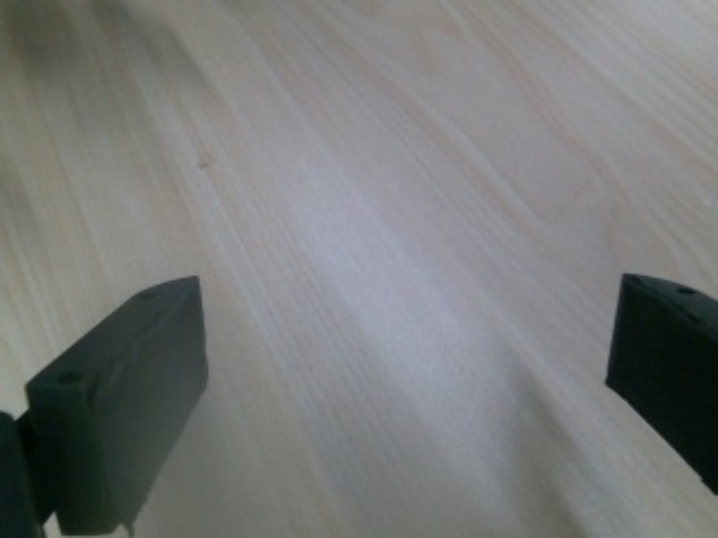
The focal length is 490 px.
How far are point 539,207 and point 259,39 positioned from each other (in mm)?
128

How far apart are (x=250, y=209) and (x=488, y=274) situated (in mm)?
77

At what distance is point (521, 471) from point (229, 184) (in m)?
0.121

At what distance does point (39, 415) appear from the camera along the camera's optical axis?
6.1 centimetres

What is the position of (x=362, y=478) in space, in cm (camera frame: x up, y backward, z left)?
(-5.1, -11.9, -0.1)

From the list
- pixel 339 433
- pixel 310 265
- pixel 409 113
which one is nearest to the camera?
pixel 339 433

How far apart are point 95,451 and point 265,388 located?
6.8 cm

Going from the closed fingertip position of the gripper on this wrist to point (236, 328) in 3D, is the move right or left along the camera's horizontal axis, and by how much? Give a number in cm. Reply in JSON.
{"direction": "left", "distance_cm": 4.5}

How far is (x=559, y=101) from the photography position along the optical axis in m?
0.172

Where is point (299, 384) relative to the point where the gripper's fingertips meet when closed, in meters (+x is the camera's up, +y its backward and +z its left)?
(-0.024, -0.017, 0.026)

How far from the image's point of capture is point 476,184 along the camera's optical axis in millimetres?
157

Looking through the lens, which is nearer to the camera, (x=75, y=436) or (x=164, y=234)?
(x=75, y=436)

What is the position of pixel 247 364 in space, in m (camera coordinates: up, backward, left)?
(-0.026, -0.133, 0.030)

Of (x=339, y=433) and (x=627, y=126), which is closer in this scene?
(x=339, y=433)

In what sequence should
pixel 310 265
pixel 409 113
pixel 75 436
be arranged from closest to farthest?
pixel 75 436 → pixel 310 265 → pixel 409 113

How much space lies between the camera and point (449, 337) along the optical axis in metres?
0.134

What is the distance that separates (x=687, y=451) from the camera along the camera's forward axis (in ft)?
0.257

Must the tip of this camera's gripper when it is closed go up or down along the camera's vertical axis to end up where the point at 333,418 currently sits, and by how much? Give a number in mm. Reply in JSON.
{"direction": "down", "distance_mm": 32}

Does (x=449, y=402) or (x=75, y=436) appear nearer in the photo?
(x=75, y=436)

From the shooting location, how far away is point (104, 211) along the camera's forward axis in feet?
0.520

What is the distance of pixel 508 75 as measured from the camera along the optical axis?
17.9 centimetres

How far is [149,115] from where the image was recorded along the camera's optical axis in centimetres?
17.8

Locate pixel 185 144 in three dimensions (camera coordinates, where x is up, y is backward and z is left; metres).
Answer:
(0.043, -0.170, 0.060)

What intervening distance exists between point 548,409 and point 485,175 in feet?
0.246

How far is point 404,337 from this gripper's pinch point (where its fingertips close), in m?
0.026

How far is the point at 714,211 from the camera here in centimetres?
14.9

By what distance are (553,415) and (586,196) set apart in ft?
0.234
